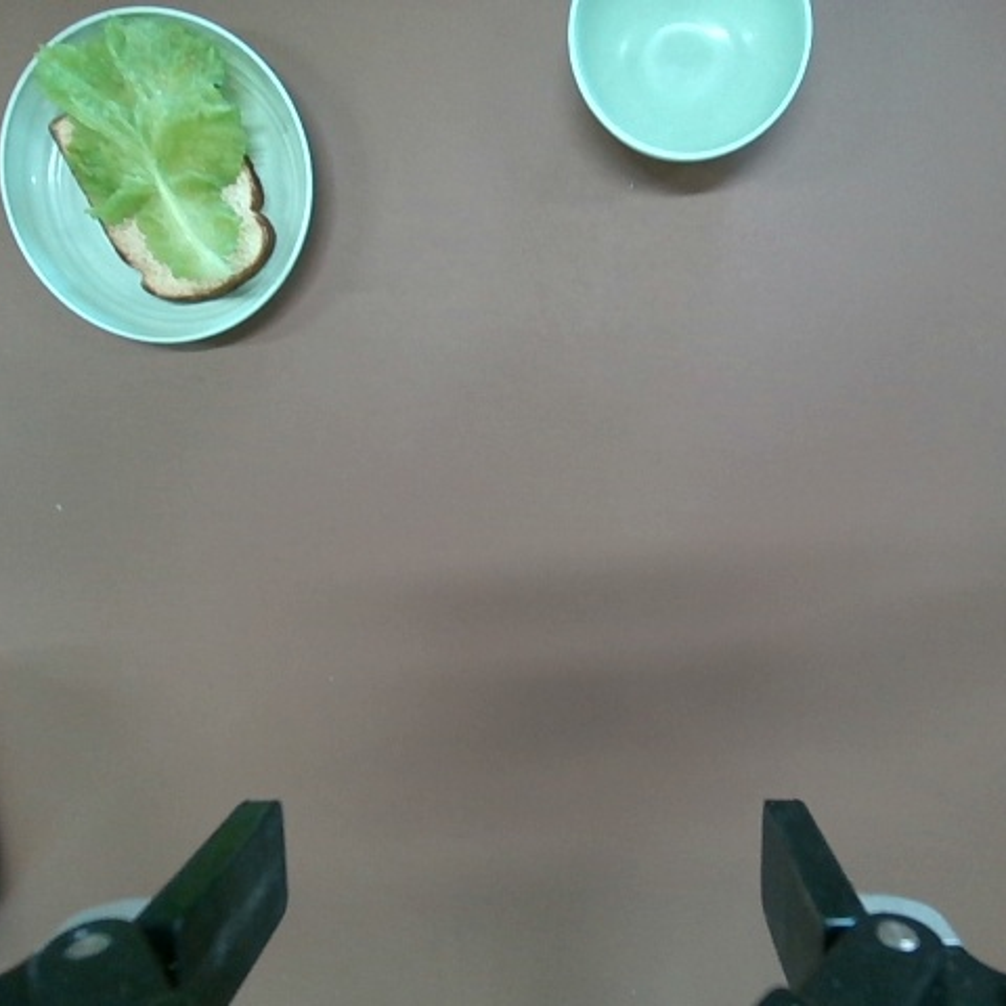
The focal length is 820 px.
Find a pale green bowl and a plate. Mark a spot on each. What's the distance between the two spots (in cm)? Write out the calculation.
Pale green bowl: pixel (690, 74), depth ≈ 48.7 cm
Plate: pixel (26, 250), depth ≈ 51.1 cm
Offset in the image plane ≈ 43.0 cm
Depth offset = 51.1 − 48.7 = 2.4 cm
Straight-line distance = √(offset in the image plane² + depth offset²) = √(43.0² + 2.4²) = 43.1 cm
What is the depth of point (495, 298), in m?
0.53
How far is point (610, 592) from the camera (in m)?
0.55
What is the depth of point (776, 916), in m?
0.14
